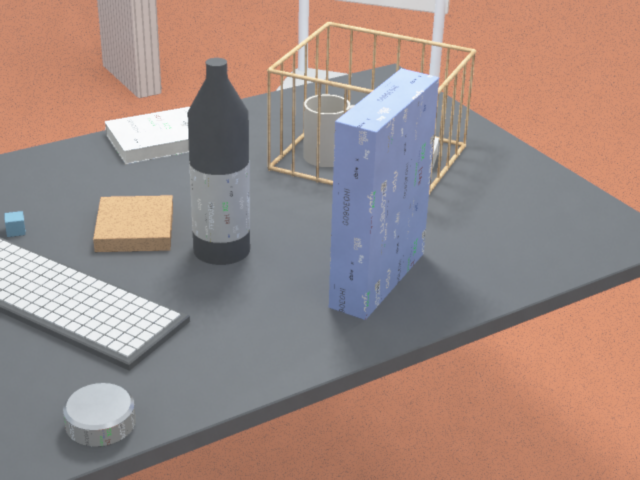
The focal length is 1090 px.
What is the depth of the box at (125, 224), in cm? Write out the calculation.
Real span ~ 11.6 cm
Opposite edges: (96, 224), (171, 224)
Span in pixels = 171 - 96 = 75 px
Depth = focal length * real span / span in pixels = 1090 * 11.6 / 75 = 168.6 cm
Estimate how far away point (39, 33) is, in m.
4.497
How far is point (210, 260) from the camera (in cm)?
164.2
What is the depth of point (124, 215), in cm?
171.1
